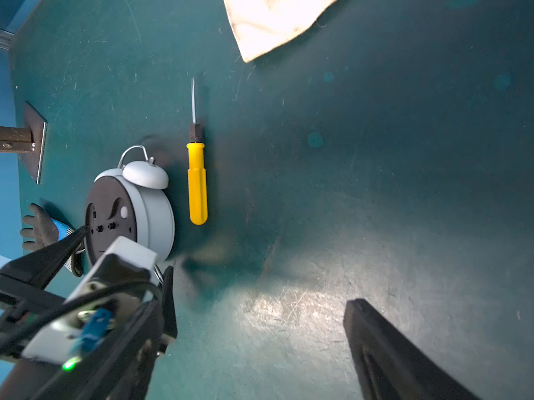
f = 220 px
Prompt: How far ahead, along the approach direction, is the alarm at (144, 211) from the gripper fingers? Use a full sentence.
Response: Along where the gripper points, the separation between its tips and the alarm at (144, 211) is 13.8 centimetres.

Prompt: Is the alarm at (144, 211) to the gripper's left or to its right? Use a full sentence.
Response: With the gripper as reference, the alarm at (144, 211) sits to the left.

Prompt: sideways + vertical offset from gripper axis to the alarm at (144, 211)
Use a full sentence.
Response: The alignment correction needed for the alarm at (144, 211) in gripper coordinates is 11.1 centimetres to the left and 3.6 centimetres down.

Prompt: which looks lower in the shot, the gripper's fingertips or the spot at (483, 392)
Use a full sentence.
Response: The spot at (483, 392) is lower in the shot.

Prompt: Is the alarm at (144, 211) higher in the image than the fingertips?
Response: Yes.

